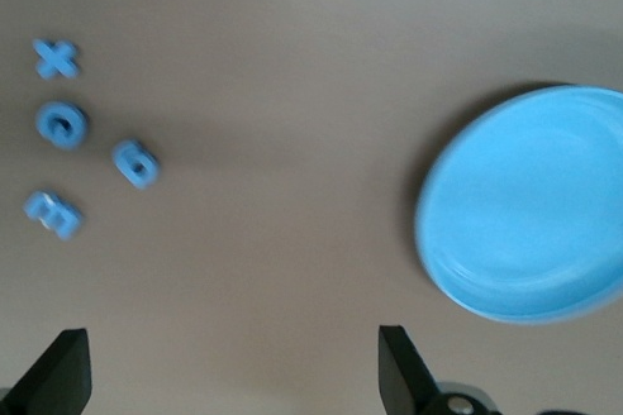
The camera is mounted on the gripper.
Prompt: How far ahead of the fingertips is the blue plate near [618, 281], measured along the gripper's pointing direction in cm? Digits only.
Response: 21.7

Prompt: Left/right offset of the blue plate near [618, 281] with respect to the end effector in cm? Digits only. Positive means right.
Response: 29.6

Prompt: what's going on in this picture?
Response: a robot gripper's two black fingers hang over a plain greyish surface with a round blue plate on the right and four small blue pieces shaped like letters or symbols on the left.

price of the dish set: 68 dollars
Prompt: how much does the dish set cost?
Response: the dish set costs 68 dollars.

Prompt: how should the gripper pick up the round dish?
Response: gently pinch it by the rim

